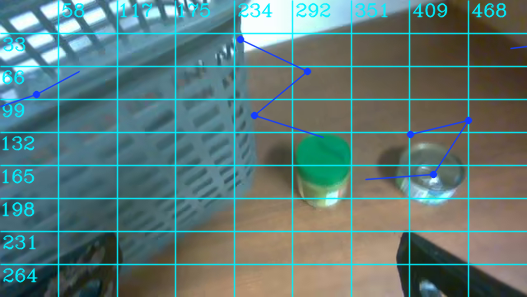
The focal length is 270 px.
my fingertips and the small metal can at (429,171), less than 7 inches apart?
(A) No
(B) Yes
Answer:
A
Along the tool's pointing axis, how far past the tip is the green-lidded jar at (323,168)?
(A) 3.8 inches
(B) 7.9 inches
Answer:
B
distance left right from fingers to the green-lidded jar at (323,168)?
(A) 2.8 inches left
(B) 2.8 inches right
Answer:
B
